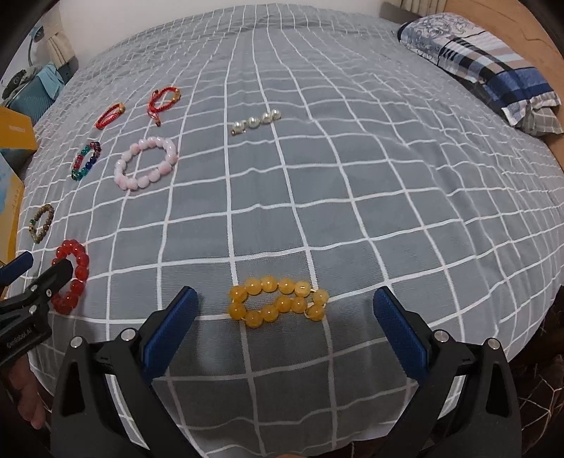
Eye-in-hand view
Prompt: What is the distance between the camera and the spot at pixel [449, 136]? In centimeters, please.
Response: 21.5 centimeters.

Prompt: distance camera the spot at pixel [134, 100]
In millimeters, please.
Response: 246 millimeters.

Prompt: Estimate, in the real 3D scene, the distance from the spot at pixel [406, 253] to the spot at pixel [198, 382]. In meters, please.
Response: 0.158 meters.

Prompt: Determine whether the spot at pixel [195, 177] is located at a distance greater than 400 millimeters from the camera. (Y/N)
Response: N.

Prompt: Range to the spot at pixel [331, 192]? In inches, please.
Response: 6.5 inches.

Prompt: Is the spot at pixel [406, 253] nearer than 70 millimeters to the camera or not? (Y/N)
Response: N.

